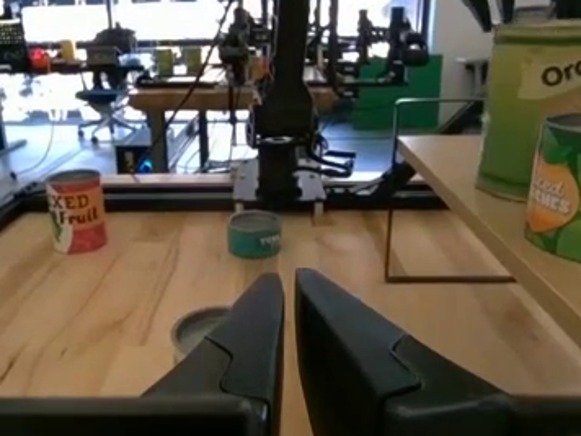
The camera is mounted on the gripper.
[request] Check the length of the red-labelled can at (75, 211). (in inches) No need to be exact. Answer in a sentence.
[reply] Physically, the red-labelled can at (75, 211) is about 4 inches in length.
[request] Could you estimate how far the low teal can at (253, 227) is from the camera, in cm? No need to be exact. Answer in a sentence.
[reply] The low teal can at (253, 227) has a depth from the camera of 60 centimeters.
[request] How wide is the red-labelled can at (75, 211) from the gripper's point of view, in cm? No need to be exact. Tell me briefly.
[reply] The red-labelled can at (75, 211) measures 6 centimeters across.
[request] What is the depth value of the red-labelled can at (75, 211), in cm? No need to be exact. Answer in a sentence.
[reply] Relative to the camera, the red-labelled can at (75, 211) sits at a depth of 61 centimeters.
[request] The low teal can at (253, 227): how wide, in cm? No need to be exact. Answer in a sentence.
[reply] For the low teal can at (253, 227), the width is 6 centimeters.
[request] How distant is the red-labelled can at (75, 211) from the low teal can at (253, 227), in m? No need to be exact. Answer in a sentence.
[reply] The vector from the low teal can at (253, 227) to the red-labelled can at (75, 211) has a length of 0.21 meters.
